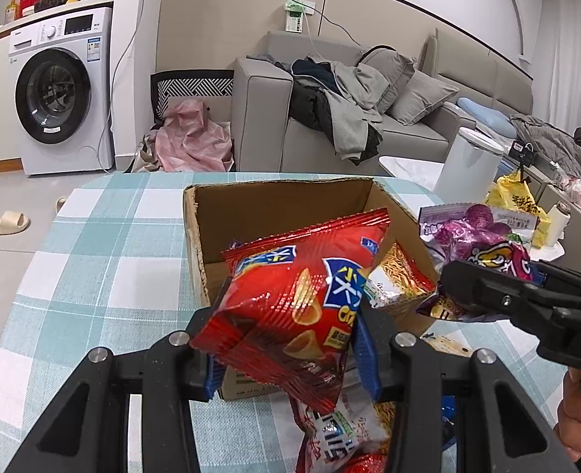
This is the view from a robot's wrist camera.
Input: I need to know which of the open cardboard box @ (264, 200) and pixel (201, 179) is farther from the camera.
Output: Pixel (201, 179) is the more distant one.
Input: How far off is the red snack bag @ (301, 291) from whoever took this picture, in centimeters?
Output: Close to 8.4 cm.
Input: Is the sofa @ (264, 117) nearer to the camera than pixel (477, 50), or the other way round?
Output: It looks like the sofa @ (264, 117) is nearer.
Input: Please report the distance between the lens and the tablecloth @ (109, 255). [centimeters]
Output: It's about 35.0 cm away.
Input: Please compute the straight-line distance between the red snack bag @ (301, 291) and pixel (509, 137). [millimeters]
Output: Just about 2908 mm.
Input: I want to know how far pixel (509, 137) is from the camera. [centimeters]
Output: It's about 192.8 cm away.
